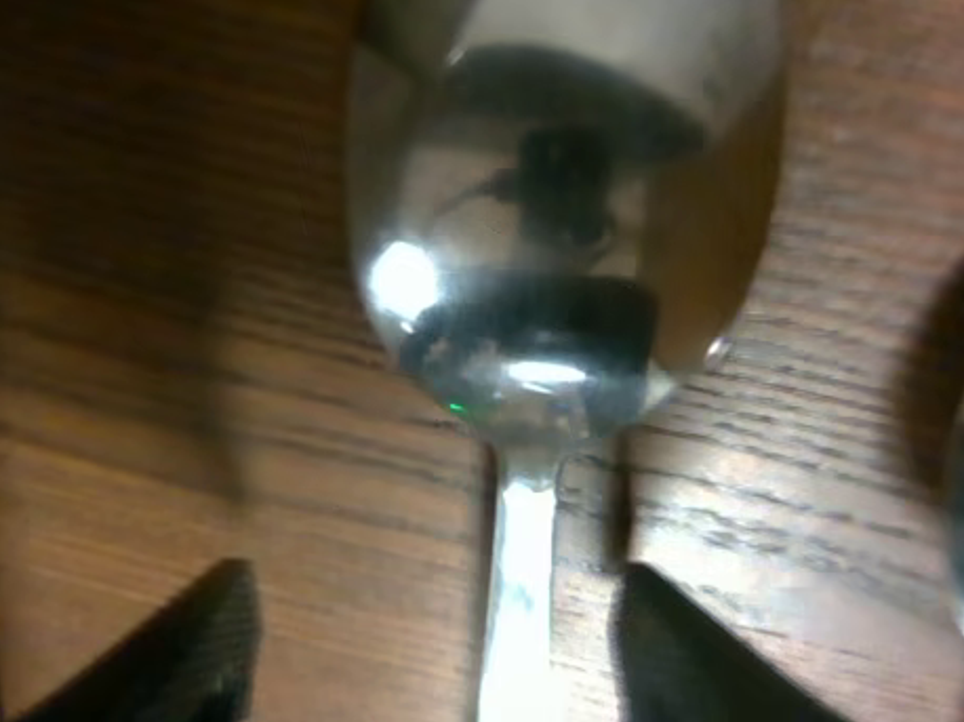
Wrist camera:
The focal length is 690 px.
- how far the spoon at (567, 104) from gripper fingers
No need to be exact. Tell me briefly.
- About 7 centimeters.
